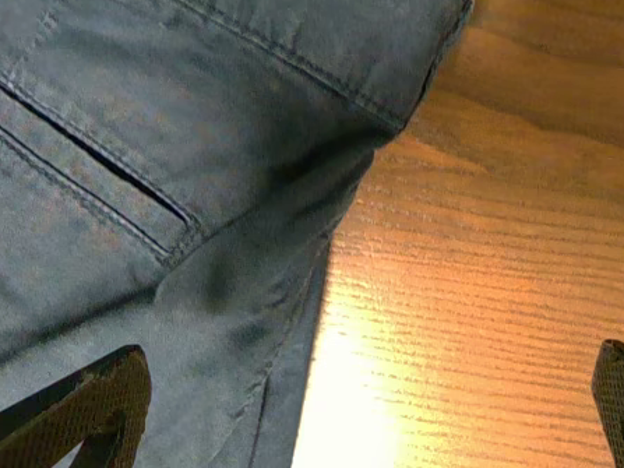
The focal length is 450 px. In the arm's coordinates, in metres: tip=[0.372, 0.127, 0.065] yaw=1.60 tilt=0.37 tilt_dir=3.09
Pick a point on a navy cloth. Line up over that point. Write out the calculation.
Navy cloth: pixel (186, 95)
Spot straight below the gripper: (361, 295)
Error right in the image ≈ -0.061 m
Error up in the image ≈ 0.072 m
Image right, in the arm's axes = (cos(yaw), sin(yaw)) = (cos(1.60), sin(1.60)) = (-0.029, 1.000)
Image up, in the arm's axes = (-sin(yaw), cos(yaw)) = (-1.000, -0.029)
Move = error right × image right + error up × image up = -0.061 × (-0.029, 1.000) + 0.072 × (-1.000, -0.029) = (-0.070, -0.063) m
Target = tip + move = (0.372, 0.127) + (-0.070, -0.063) = (0.302, 0.064) m
Distance to move = √((-0.070)² + (-0.063)²) = 0.094 m
Lined up before the move (within 0.02 m)? 0.094 ≥ 0.02, so no
